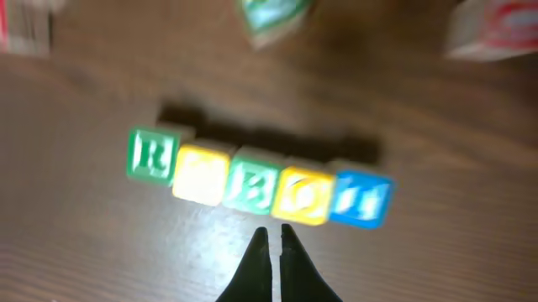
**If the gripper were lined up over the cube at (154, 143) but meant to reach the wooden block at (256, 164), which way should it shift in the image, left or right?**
Right.

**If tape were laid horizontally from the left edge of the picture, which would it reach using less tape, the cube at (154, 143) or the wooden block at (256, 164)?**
The cube.

